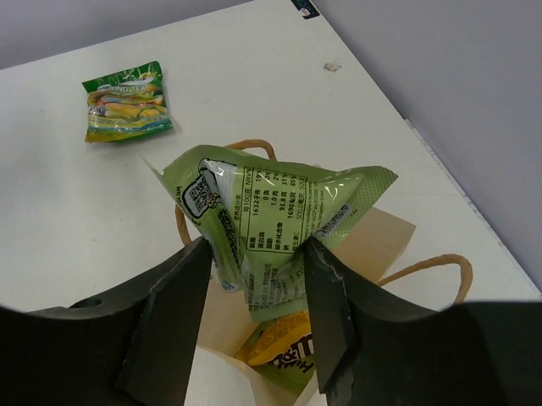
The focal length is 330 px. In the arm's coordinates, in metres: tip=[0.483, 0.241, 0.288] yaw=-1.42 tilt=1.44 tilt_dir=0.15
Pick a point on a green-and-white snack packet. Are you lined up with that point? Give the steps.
Green-and-white snack packet: pixel (255, 206)
Spot straight below the gripper: (257, 244)
Gap right in the picture ≈ 0.001 m
Gap up in the picture ≈ 0.003 m
Picture right, in the arm's axes = (cos(yaw), sin(yaw)) = (cos(-1.42), sin(-1.42)) = (0.150, -0.989)
Picture up, in the arm's axes = (-sin(yaw), cos(yaw)) = (0.989, 0.150)
Move = gap right × picture right + gap up × picture up = 0.001 × (0.150, -0.989) + 0.003 × (0.989, 0.150) = (0.003, -0.001) m
Goal = tip + move = (0.483, 0.241) + (0.003, -0.001) = (0.486, 0.240) m
Length of the move = √(0.003² + (-0.001)²) = 0.003 m
Lined up (within 0.02 m)? 0.003 < 0.02, so yes
